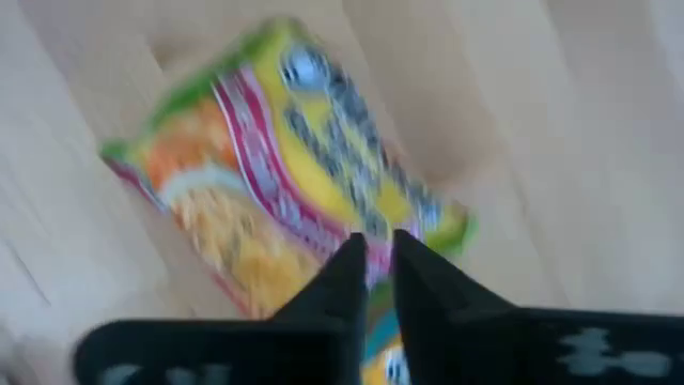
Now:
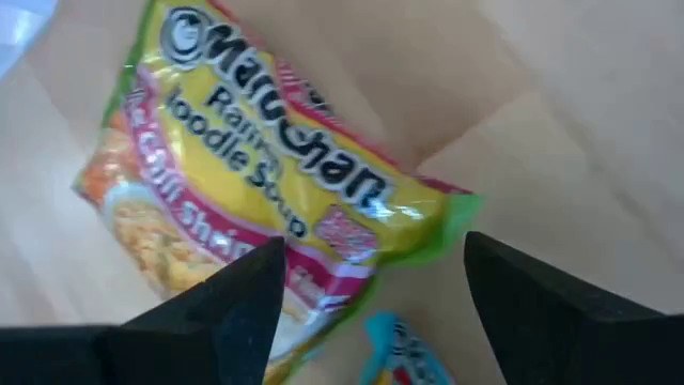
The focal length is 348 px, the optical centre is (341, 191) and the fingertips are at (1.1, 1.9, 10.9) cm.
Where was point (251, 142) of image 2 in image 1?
[348, 159]
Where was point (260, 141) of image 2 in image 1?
[356, 160]
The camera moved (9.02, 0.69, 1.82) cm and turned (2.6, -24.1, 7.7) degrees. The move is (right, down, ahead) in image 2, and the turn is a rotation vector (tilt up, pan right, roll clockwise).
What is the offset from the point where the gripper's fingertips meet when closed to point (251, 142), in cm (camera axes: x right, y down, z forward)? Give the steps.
Same point in image 1: (348, 159)
Lens distortion: small
With the camera's turn undone = (348, 159) rotated by (-2.6, 24.1, -7.7) degrees = (500, 161)
Parallax in x = 500 − 251 = 249 px
Pixels from centre = 500 − 341 = 159 px
Depth = (focal length × move right − pixels from centre × move ahead) ÷ parallax = (348 × 9.02 − 159 × 1.82) ÷ 249 = (3138.96 − 289.38) ÷ 249 = 2849.58 ÷ 249 = 11.4 cm
Right of the camera = (x − centre x) × depth ÷ focal length = (251 − 341) × 11.4 ÷ 348 = -2.9 cm
Down from the camera = (y − centre y) × depth ÷ focal length = (142 − 191) × 11.4 ÷ 348 = -1.6 cm
From the fingertips = (right, down, depth) − fingertips = (-2.9, -1.6, 11.4) − (1.1, 1.9, 10.9) = (-4.0, -3.5, 0.5) cm
Between the fingers? no
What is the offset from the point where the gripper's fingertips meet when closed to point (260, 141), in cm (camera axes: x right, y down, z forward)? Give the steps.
Same point in image 1: (356, 160)
Lens distortion: small
With the camera's turn undone = (356, 160) rotated by (-2.6, 24.1, -7.7) degrees = (510, 161)
Parallax in x = 510 − 260 = 250 px
Pixels from centre = 510 − 341 = 169 px
Depth = (focal length × move right − pixels from centre × move ahead) ÷ parallax = (348 × 9.02 − 169 × 1.82) ÷ 250 = (3138.96 − 307.58) ÷ 250 = 2831.38 ÷ 250 = 11.3 cm
Right of the camera = (x − centre x) × depth ÷ focal length = (260 − 341) × 11.3 ÷ 348 = -2.6 cm
Down from the camera = (y − centre y) × depth ÷ focal length = (141 − 191) × 11.3 ÷ 348 = -1.6 cm
From the fingertips = (right, down, depth) − fingertips = (-2.6, -1.6, 11.3) − (1.1, 1.9, 10.9) = (-3.7, -3.5, 0.4) cm
Between the fingers? no
